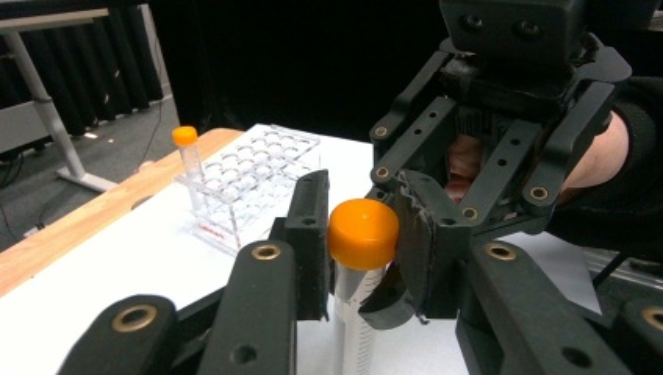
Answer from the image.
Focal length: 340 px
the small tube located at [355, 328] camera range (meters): 0.122
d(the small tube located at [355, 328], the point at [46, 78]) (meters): 2.357
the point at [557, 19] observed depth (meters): 0.111
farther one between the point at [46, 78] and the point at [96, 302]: point at [46, 78]
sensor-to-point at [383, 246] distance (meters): 0.100
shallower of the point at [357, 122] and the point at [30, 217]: point at [357, 122]
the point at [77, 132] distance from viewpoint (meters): 2.002
